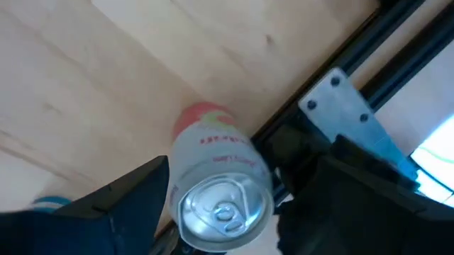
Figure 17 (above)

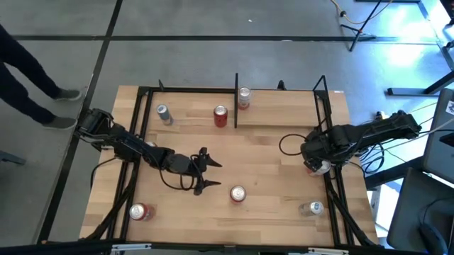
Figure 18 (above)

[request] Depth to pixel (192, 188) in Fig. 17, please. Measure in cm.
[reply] 13.7 cm
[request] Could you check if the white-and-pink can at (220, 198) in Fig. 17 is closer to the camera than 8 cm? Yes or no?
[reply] No
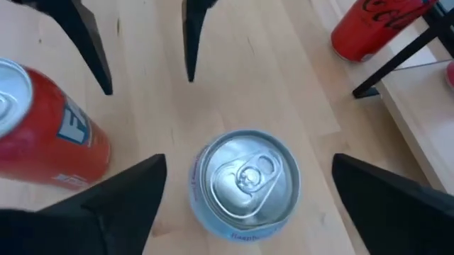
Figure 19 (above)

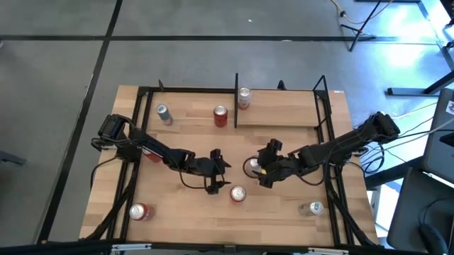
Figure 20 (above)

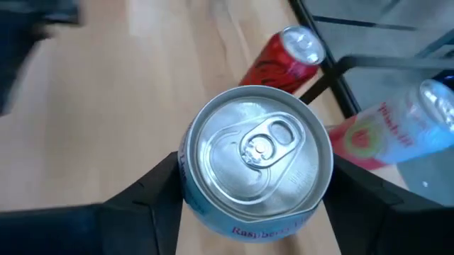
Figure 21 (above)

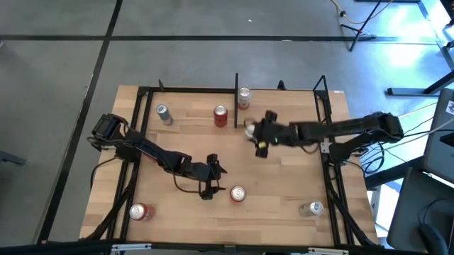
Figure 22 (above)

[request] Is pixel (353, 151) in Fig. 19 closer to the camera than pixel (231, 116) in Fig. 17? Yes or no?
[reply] No
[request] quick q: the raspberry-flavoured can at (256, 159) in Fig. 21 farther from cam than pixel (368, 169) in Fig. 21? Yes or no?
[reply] No
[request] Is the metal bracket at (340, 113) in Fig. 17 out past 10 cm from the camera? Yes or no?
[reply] Yes
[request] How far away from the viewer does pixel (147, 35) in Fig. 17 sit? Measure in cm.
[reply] 20.4 cm
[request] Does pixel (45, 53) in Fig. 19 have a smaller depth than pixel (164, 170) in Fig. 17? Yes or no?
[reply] No
